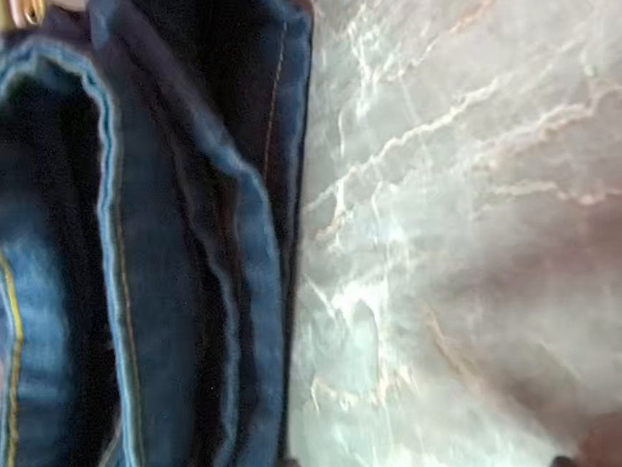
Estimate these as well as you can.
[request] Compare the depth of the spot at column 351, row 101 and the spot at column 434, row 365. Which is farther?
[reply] spot at column 351, row 101
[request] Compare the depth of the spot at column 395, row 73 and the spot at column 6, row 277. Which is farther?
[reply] spot at column 6, row 277
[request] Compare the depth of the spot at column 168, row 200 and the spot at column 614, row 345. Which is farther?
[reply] spot at column 168, row 200
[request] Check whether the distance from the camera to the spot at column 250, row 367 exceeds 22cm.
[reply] No
